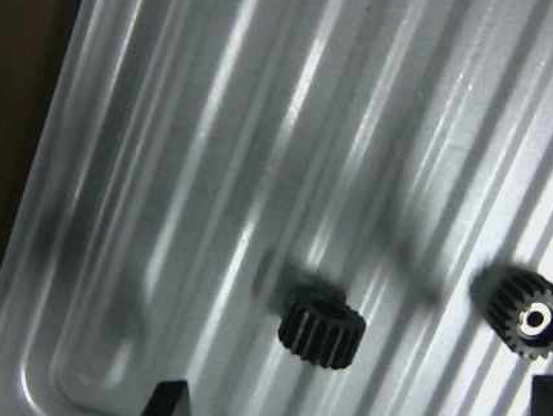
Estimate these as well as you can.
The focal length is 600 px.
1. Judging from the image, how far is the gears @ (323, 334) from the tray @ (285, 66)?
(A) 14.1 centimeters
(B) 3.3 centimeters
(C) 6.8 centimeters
(C) 6.8 centimeters
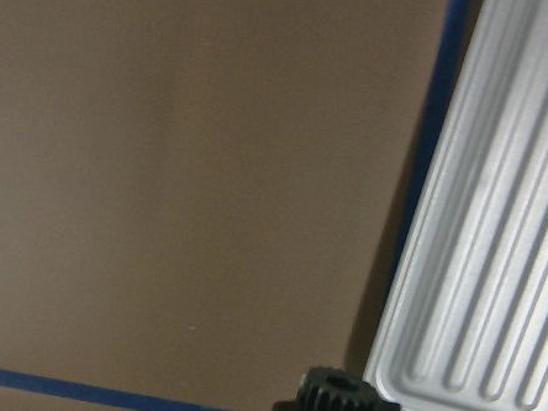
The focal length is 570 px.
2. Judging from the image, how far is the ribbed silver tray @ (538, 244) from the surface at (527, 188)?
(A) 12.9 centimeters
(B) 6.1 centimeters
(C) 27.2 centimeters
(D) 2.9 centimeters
(D) 2.9 centimeters
